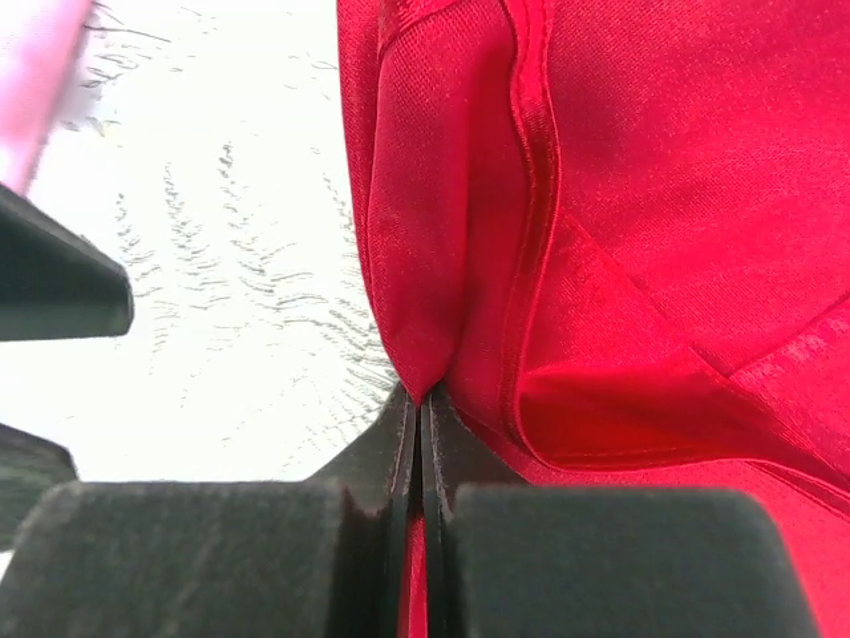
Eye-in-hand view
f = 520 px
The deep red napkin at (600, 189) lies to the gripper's right.
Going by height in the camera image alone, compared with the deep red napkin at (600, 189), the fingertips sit lower.
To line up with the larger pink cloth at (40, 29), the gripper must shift left.
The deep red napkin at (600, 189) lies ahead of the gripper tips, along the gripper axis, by 2.7 cm.
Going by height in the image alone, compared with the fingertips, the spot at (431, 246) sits higher.
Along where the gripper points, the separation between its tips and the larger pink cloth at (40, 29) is 6.1 cm.
